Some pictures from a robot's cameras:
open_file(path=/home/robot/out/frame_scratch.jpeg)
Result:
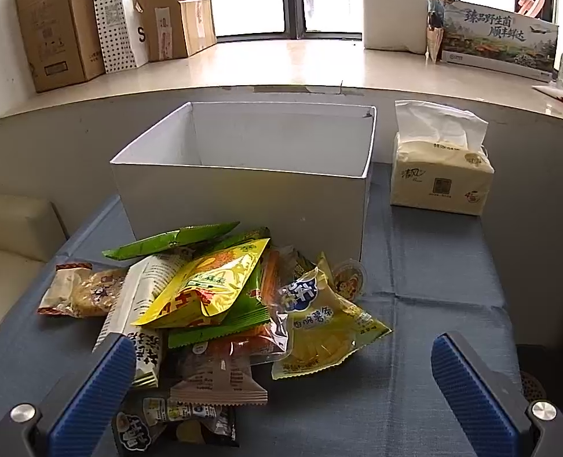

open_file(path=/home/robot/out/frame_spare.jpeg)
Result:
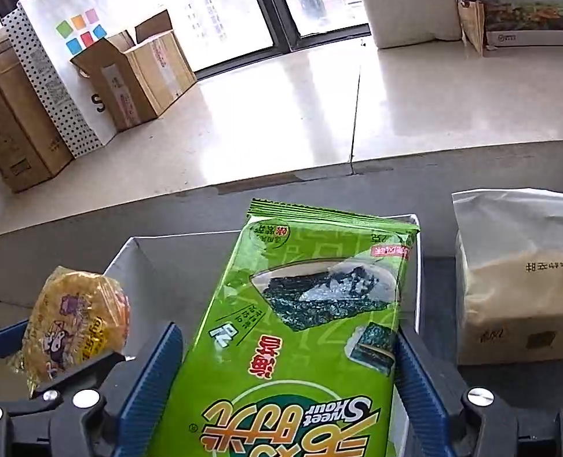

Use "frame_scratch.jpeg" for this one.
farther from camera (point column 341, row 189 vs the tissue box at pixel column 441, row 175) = tissue box at pixel column 441, row 175
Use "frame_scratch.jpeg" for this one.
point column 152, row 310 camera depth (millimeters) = 242
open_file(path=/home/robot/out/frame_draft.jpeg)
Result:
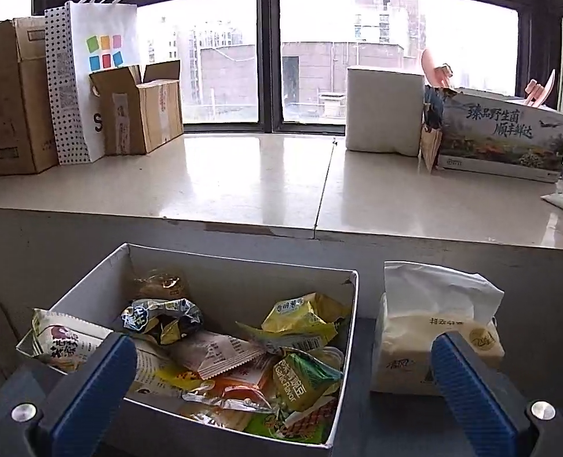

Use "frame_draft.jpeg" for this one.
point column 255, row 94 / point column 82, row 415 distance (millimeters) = 965
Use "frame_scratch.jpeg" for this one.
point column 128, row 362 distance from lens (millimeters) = 102
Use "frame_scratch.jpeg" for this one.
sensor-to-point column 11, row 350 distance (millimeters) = 306
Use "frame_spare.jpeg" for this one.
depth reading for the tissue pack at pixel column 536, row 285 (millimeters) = 204
